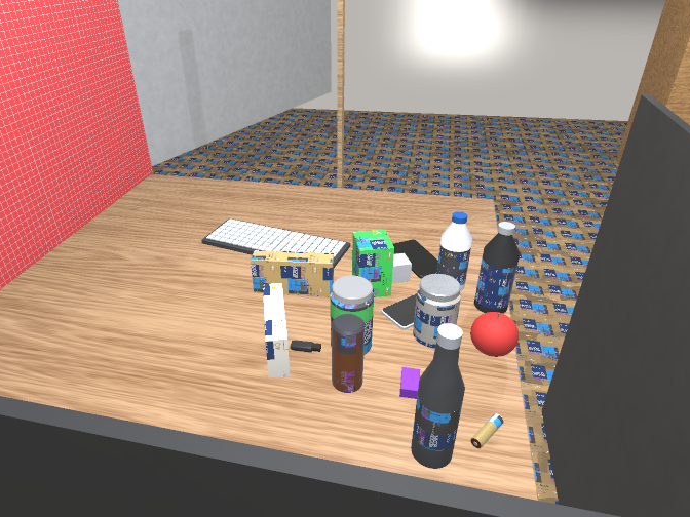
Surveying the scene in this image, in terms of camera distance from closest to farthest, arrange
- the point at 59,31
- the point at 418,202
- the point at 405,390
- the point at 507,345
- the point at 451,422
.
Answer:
1. the point at 451,422
2. the point at 405,390
3. the point at 507,345
4. the point at 59,31
5. the point at 418,202

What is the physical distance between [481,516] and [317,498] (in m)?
0.130

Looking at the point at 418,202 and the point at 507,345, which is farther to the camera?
the point at 418,202

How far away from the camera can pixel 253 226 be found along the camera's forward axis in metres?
1.314

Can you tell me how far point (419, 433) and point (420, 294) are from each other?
0.888 ft

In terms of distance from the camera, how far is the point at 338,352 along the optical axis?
2.629 feet

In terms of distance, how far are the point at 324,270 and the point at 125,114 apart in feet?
2.941

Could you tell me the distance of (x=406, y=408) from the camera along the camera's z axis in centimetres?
82.2

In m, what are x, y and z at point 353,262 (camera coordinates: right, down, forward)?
(0.018, 0.008, 1.097)

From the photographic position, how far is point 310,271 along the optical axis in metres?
1.047

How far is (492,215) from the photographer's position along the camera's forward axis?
4.621 ft

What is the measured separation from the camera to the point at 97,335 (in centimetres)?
95.7

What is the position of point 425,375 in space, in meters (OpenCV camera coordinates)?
(0.106, 0.156, 0.671)

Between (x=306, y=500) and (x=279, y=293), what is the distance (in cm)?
54.0

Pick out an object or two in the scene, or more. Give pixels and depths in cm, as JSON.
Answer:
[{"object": "jar", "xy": [435, 307], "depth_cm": 89.0}, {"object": "box", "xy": [374, 260], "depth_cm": 102.9}, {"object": "keyboard", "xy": [271, 239], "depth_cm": 125.4}, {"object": "block", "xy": [410, 383], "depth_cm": 84.3}]

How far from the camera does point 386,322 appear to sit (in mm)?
1009

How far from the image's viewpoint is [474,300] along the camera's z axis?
106.0cm

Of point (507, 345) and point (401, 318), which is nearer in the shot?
point (507, 345)
